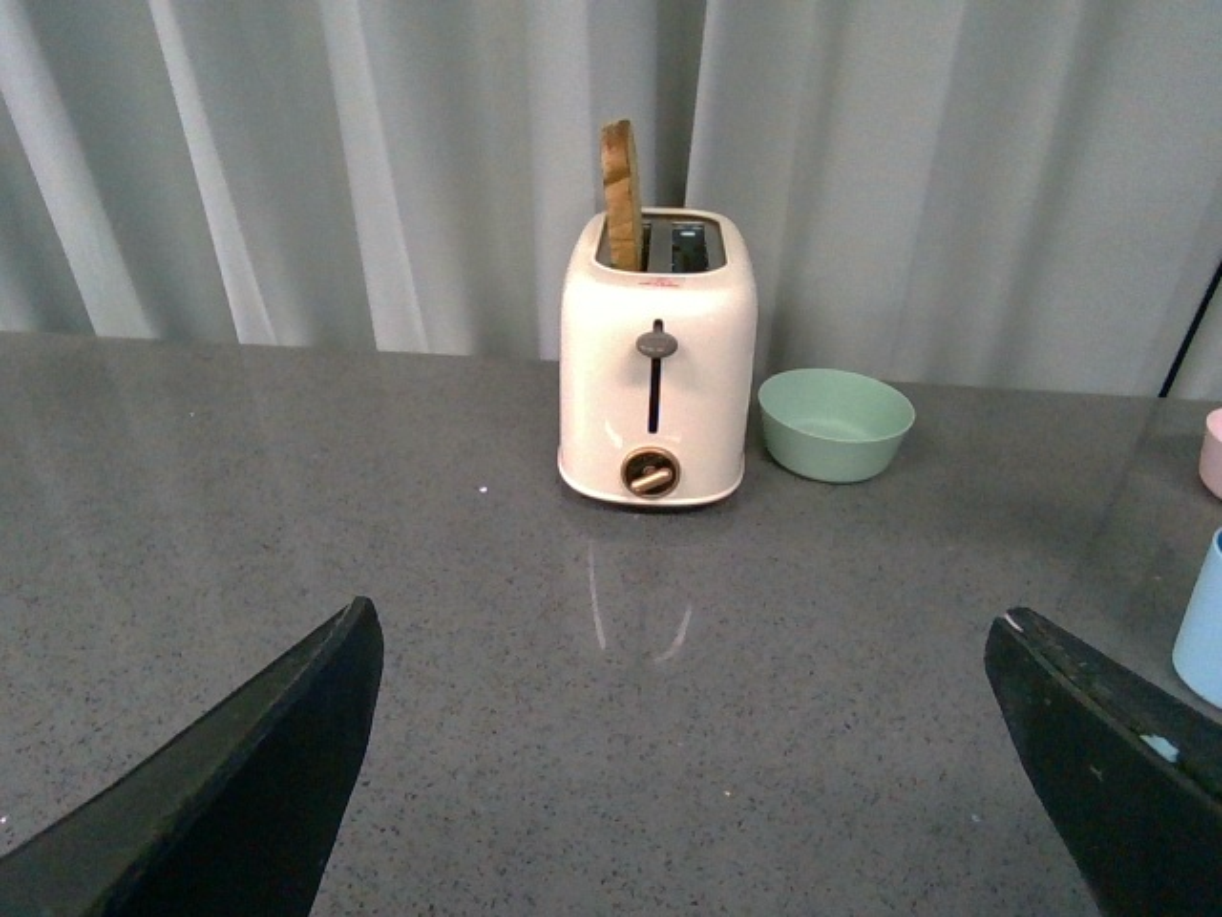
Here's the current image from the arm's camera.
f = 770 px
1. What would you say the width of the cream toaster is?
124 mm.
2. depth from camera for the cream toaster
450 mm.
